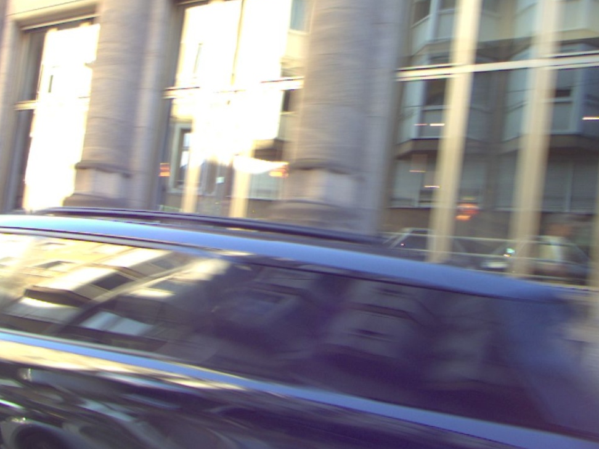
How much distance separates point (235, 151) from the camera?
2275 cm

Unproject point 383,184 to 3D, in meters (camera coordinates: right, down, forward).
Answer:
(0.92, -0.42, 7.09)

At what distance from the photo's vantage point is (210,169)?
75.4 ft

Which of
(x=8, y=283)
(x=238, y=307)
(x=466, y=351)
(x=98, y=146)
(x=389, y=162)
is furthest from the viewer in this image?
(x=98, y=146)

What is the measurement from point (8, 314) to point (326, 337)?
127 cm

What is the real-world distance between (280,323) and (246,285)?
0.63 ft

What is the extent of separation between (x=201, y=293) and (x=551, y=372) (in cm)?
103

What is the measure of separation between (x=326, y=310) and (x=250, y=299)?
0.25m

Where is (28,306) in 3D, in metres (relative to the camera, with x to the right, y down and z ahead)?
(-1.03, 0.30, 2.19)

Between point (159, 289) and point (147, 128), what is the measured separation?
22.3 feet

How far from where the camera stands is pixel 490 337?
64.3 inches

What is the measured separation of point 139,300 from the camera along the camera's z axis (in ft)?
6.33

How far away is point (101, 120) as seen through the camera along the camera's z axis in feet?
26.9

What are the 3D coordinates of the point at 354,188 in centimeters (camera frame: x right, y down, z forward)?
(57, -36, 673)

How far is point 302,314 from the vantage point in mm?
1874

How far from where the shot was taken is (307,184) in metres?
6.64

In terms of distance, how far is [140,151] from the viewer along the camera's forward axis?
331 inches

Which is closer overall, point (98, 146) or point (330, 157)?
point (330, 157)

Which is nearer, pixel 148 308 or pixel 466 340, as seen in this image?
pixel 466 340

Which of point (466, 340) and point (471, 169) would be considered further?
point (471, 169)

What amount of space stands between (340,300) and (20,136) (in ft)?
33.4

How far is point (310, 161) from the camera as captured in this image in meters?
6.63

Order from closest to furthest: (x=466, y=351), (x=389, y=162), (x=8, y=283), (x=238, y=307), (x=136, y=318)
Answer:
(x=466, y=351)
(x=238, y=307)
(x=136, y=318)
(x=8, y=283)
(x=389, y=162)
